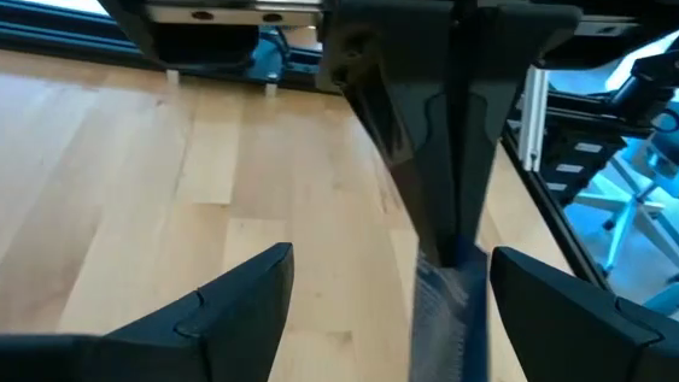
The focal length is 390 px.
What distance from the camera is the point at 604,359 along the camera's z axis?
0.06 m

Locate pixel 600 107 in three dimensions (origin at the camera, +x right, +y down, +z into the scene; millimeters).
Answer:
(404, -129, 584)

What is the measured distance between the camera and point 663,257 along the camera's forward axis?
1613mm

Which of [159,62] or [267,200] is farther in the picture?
[267,200]

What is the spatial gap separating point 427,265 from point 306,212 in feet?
0.75

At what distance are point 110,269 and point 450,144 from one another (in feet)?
0.85

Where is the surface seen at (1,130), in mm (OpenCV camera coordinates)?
(-285, -51, 338)

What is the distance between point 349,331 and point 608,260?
1620 mm

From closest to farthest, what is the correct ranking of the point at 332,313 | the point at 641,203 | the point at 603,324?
the point at 603,324, the point at 332,313, the point at 641,203

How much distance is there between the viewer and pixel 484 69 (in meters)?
0.11

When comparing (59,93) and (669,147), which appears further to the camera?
(669,147)

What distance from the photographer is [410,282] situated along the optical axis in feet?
1.06

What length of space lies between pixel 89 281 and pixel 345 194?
21.3 cm

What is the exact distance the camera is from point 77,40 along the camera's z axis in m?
0.42

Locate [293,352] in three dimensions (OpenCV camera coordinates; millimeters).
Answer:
(-31, 109, 264)

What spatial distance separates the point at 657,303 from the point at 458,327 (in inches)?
36.05

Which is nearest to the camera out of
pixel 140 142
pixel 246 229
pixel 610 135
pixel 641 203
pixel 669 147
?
pixel 246 229

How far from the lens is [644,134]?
1.937ft

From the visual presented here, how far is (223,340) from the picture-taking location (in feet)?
0.21

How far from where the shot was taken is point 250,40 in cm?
14.3

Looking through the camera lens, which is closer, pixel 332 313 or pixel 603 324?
pixel 603 324

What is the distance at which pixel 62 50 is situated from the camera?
41.7 cm

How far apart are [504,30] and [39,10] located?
51.5cm
